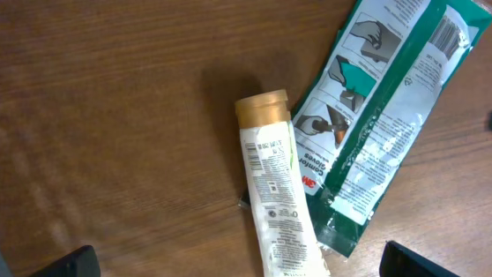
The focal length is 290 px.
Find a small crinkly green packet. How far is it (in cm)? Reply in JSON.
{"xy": [408, 40], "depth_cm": 28.8}
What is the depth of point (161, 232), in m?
0.285
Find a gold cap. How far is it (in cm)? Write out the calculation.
Pixel: (261, 109)
Edges: (237, 115), (286, 104)
Size in the image = sqrt((286 - 237)**2 + (115 - 104)**2) = 50 px
Real size ~ 4.3 cm
Depth = focal length * real size / size in the image = 290 * 4.3 / 50 = 24.9 cm
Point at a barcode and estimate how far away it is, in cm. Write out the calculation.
Pixel: (445, 38)
Edges: (438, 48), (456, 25)
Size in the image = sqrt((456 - 438)**2 + (48 - 25)**2) = 29 px
Real size ~ 3.1 cm
Depth = focal length * real size / size in the image = 290 * 3.1 / 29 = 31.0 cm
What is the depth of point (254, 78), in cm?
28.5
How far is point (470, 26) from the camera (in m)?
0.301
